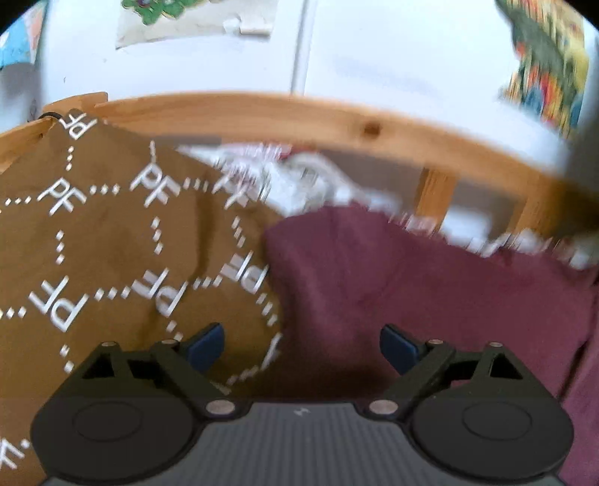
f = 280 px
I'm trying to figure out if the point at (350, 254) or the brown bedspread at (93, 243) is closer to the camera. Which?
the brown bedspread at (93, 243)
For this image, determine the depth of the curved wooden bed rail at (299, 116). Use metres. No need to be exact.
roughly 0.29 m
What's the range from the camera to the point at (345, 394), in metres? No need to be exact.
roughly 0.15 m
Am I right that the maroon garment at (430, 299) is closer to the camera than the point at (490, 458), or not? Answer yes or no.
no
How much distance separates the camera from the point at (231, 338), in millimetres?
roughly 179 mm
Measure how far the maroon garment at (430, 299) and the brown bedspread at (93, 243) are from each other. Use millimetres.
roughly 260 mm
